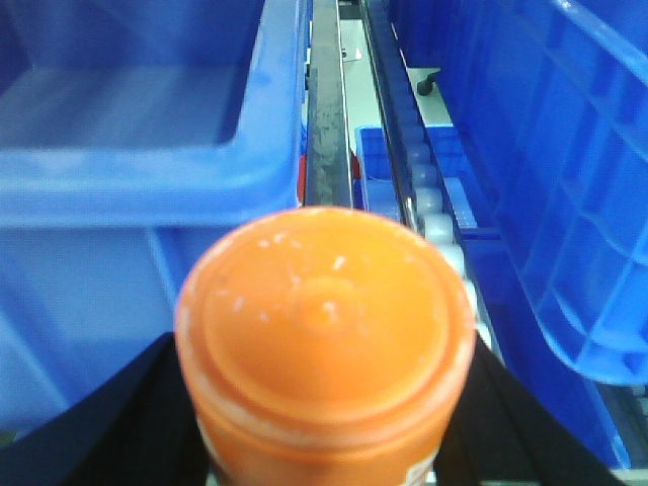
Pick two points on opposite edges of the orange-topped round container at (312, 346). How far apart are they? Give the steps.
Real span ≈ 4.5 cm
Edges: (178, 346), (473, 346)
Span in the image = 473 - 178 = 295 px
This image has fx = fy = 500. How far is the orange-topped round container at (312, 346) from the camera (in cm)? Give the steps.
Depth = focal length * real span / span in the image = 500 * 4.5 / 295 = 7.6 cm
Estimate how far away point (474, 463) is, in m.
0.073
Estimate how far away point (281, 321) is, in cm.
7.7
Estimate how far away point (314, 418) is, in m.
0.069
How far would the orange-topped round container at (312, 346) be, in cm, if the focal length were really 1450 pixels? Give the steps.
Depth = focal length * real span / span in the image = 1450 * 4.5 / 295 = 22.1 cm
